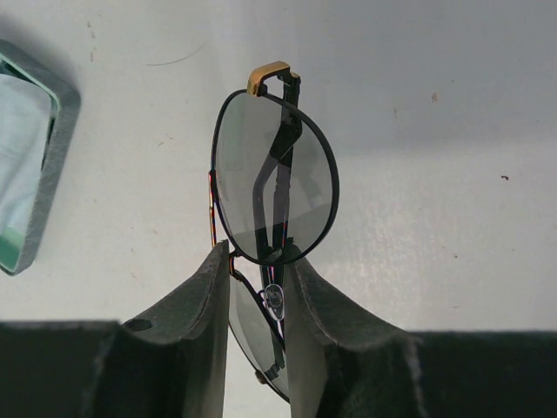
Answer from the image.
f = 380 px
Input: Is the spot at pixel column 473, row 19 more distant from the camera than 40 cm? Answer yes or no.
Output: no
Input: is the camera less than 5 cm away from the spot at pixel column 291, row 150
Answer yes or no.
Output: no
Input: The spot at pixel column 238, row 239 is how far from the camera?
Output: Depth: 13.7 cm.
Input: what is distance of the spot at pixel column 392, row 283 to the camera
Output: That's 20.1 cm.
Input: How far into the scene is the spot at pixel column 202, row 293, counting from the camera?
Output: 9.2 cm from the camera.
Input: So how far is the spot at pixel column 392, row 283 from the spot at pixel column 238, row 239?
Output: Around 10.3 cm.
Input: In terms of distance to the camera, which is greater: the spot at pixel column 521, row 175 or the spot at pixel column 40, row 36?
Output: It would be the spot at pixel column 40, row 36.
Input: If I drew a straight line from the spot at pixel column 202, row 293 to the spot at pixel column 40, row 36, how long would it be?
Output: They're about 20.6 cm apart.
